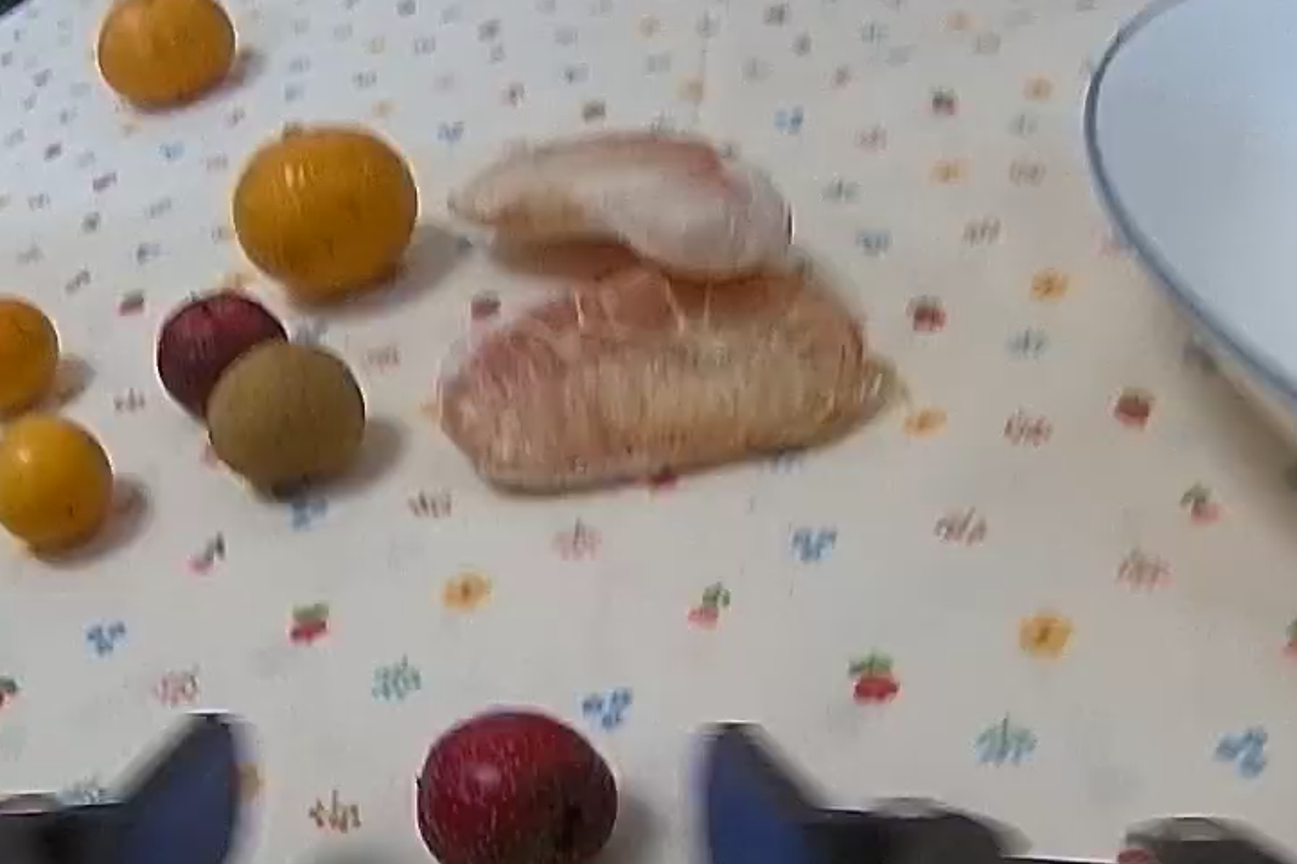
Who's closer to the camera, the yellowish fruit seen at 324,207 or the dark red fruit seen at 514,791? The dark red fruit.
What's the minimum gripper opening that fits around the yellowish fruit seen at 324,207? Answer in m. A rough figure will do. 0.04 meters.
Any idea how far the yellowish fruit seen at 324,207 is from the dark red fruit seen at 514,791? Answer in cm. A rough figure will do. 15 centimeters.
